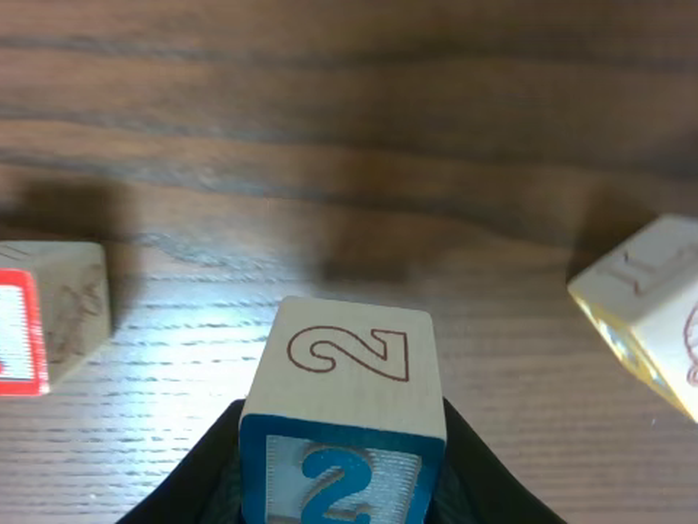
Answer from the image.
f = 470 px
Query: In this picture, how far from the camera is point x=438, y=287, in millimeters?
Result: approximately 129 millimeters
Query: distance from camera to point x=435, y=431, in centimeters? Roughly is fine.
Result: approximately 7 centimeters
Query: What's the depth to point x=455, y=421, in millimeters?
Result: approximately 77 millimeters
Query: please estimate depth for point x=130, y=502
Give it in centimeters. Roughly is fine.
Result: approximately 14 centimeters
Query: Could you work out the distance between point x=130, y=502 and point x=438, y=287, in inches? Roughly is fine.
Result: approximately 5 inches
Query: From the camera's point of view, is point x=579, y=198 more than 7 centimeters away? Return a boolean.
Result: true
